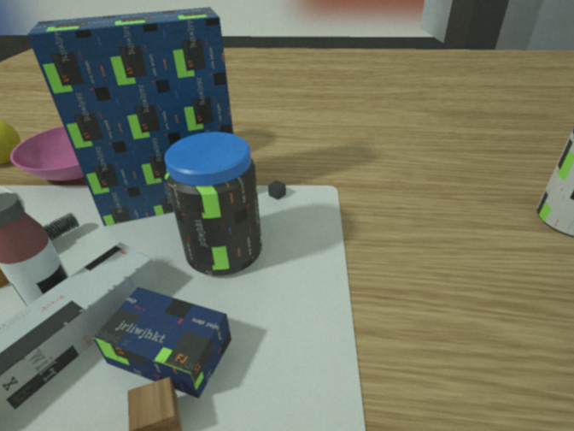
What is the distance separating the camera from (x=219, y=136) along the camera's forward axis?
1.212ft

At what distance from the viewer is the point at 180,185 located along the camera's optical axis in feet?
1.09

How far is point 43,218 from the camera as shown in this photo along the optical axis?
480mm

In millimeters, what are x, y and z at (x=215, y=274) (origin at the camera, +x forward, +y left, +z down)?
(387, 71, 58)

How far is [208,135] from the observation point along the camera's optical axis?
0.37m

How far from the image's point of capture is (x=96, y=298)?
0.33 meters

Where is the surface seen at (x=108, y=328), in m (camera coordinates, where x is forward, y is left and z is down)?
(0.304, 0.140, 0.089)

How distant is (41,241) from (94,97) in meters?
0.15

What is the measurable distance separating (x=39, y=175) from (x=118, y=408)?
356 mm

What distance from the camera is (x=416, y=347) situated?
32.7cm

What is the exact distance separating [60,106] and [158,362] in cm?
26.3

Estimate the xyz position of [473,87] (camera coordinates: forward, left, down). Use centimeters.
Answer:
(80.1, -38.4, -26.3)

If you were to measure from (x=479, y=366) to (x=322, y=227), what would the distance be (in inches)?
8.25

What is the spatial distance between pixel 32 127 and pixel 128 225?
15.46 inches

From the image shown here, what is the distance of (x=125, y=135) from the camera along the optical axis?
16.15 inches

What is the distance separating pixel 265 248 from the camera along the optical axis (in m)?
0.43

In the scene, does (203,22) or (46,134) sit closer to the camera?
(203,22)

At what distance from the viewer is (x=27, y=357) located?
0.29m

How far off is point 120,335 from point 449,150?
0.51 metres
